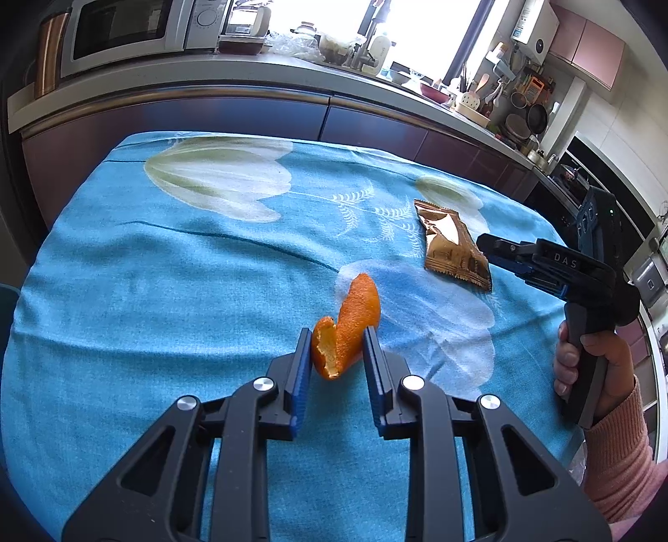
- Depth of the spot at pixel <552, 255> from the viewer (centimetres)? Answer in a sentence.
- The z-distance from the camera to the spot at pixel <552, 255> is 14.5 cm.
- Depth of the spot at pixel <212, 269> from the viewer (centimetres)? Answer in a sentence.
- The z-distance from the camera to the spot at pixel <212, 269> is 14.7 cm.
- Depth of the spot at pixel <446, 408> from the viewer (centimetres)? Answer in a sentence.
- The z-distance from the camera to the spot at pixel <446, 408> is 6.5 cm.
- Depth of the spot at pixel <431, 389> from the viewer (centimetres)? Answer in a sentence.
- The z-distance from the camera to the spot at pixel <431, 389> is 7.4 cm.
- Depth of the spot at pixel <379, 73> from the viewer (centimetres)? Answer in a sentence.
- The z-distance from the camera to the spot at pixel <379, 73> is 90.2 cm.
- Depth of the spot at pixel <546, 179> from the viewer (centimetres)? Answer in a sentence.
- The z-distance from the camera to the spot at pixel <546, 179> is 105.2 cm.
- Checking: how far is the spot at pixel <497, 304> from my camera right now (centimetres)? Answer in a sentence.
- Along the camera's viewing axis, the spot at pixel <497, 304> is 21.9 cm out.
